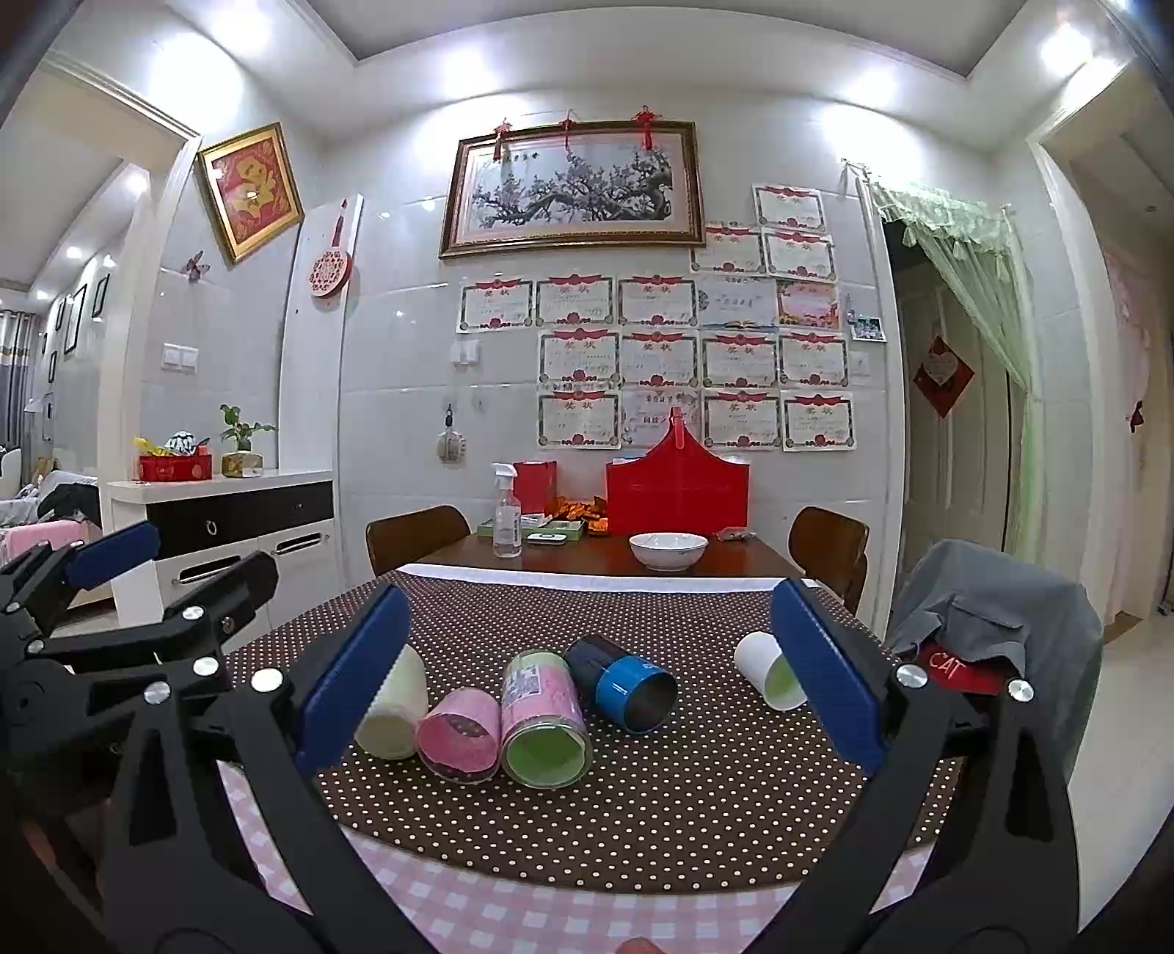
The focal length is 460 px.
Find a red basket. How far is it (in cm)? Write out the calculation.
Location: (676, 489)
Opposite edges: (605, 472), (749, 472)
Apparent size = 749 - 605 = 144 px
Physical size ~ 42.1 cm
Distance from the camera = focal length * physical size / apparent size = 460 * 42.1 / 144 = 134.5 cm
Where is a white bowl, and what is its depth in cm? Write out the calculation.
Location: (668, 551)
Opposite edges: (632, 552), (704, 552)
Apparent size = 704 - 632 = 72 px
Physical size ~ 15.0 cm
Distance from the camera = focal length * physical size / apparent size = 460 * 15.0 / 72 = 95.8 cm
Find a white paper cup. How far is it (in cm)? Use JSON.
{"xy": [771, 679], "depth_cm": 37.8}
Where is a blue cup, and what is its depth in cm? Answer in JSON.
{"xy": [624, 683], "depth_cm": 36.0}
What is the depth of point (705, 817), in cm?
24.0
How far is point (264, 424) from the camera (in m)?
1.58
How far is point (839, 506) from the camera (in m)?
1.41
